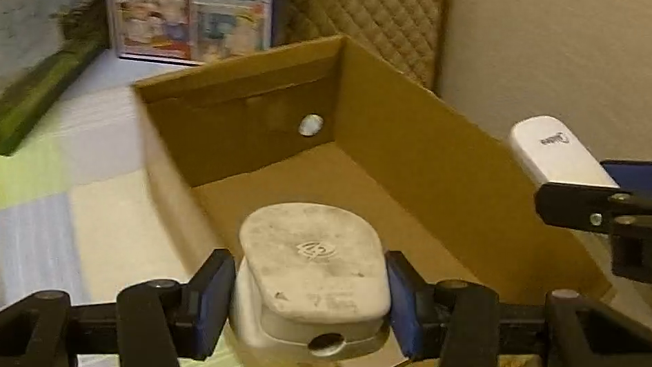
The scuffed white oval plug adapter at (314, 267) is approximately 3.9 centimetres in width.
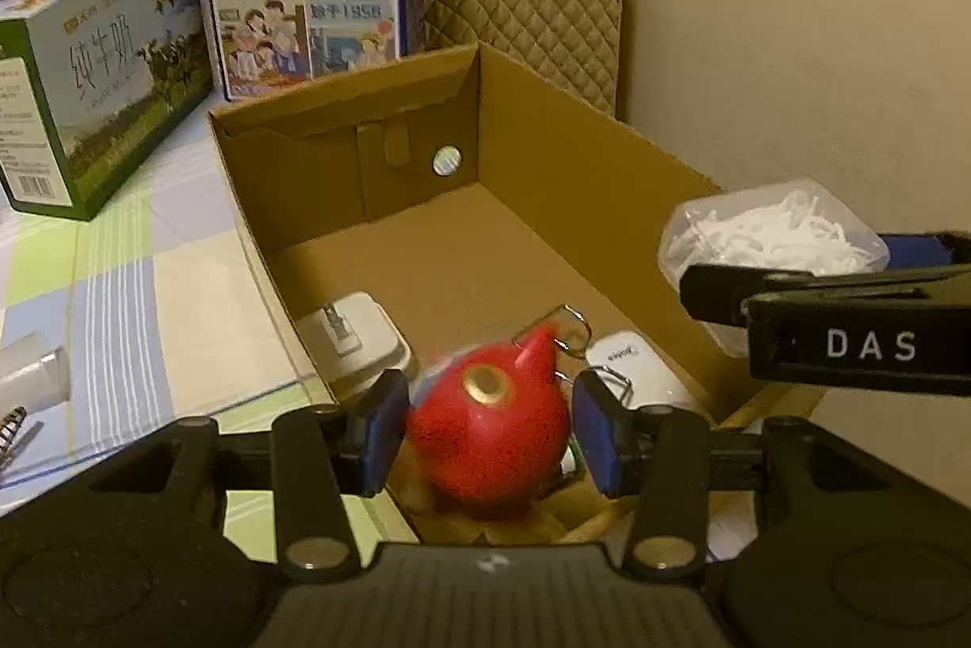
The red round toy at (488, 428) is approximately 3.7 centimetres in width.
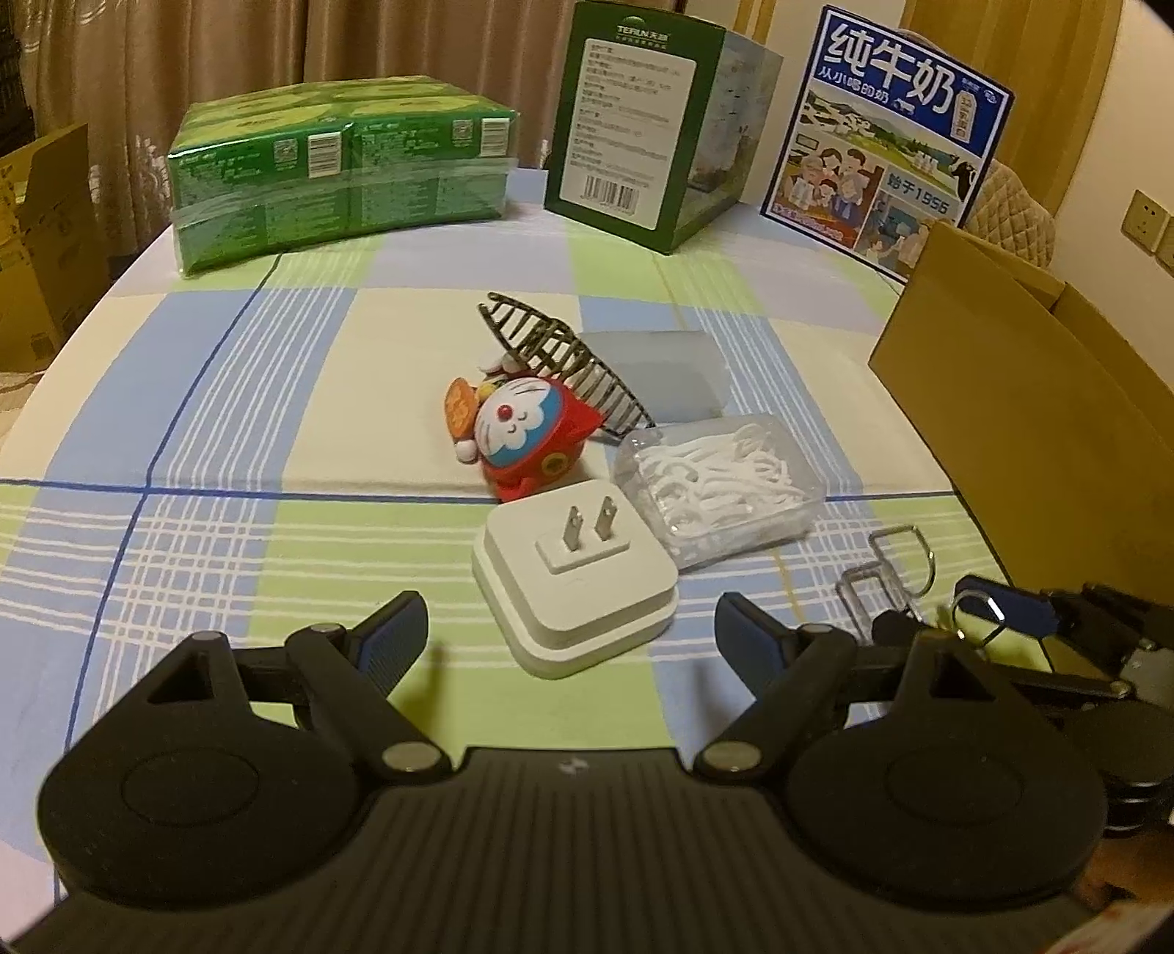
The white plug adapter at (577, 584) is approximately 6.2 centimetres in width.
